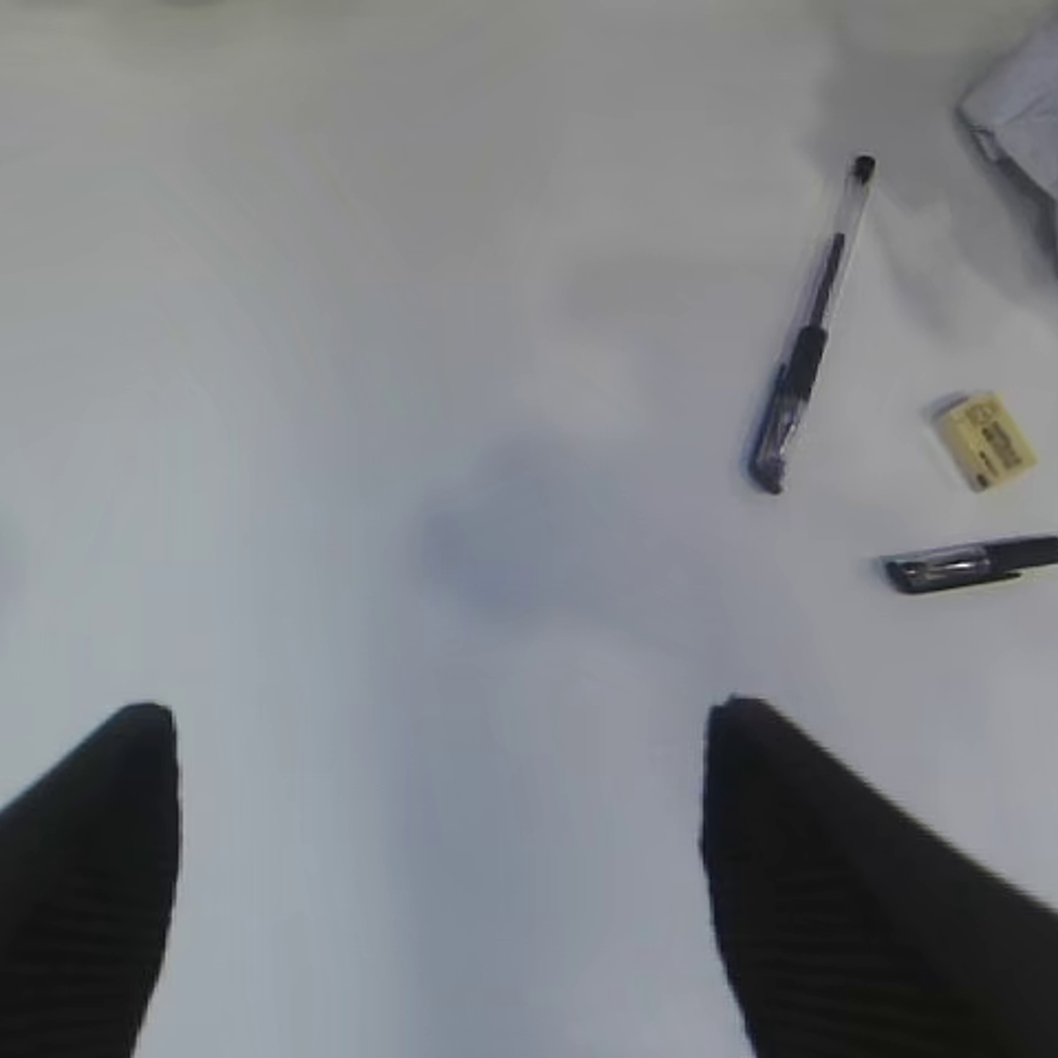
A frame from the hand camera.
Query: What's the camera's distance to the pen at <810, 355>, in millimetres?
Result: 404 millimetres.
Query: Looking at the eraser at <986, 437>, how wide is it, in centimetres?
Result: 2.4 centimetres.
